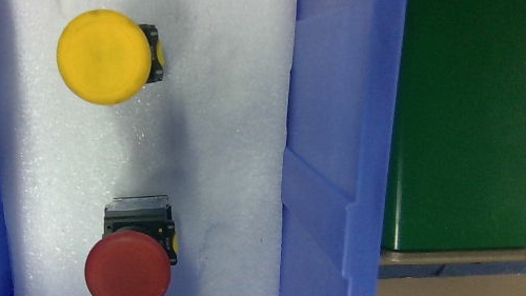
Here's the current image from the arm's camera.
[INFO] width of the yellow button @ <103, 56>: 3.8 cm
